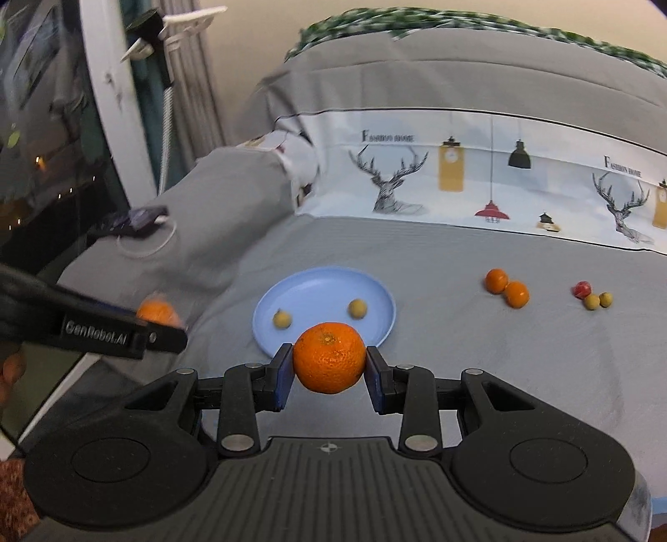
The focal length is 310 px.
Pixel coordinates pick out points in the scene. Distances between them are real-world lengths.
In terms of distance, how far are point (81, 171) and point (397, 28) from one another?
1.80 meters

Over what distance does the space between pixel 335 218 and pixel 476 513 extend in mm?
692

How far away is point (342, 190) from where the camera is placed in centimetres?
76.5

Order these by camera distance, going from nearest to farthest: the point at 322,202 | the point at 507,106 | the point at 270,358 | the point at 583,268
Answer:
1. the point at 270,358
2. the point at 583,268
3. the point at 507,106
4. the point at 322,202

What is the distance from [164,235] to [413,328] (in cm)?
38.1

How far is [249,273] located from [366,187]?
0.37 meters

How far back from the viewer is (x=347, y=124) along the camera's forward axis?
705 mm

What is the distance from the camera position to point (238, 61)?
35.02 inches

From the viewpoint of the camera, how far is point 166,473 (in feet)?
0.14

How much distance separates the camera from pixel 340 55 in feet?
2.10

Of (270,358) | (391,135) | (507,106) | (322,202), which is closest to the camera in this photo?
(270,358)

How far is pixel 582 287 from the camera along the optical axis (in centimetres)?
39.0

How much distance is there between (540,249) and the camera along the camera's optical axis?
1.671 ft

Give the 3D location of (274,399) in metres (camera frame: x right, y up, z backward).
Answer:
(-0.018, -0.038, -0.094)

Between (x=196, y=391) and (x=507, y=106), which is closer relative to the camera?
(x=196, y=391)

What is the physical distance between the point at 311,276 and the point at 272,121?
55.9 cm

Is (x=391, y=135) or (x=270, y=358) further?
(x=391, y=135)

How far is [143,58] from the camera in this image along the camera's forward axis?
2.200 feet

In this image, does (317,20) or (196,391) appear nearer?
(196,391)

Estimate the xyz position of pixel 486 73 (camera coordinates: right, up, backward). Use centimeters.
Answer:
(35.2, 46.8, -52.7)

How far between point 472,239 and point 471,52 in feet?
1.47

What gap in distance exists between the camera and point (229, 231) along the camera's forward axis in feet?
1.65

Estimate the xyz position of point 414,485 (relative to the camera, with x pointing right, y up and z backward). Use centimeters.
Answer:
(1.5, -3.6, -4.5)
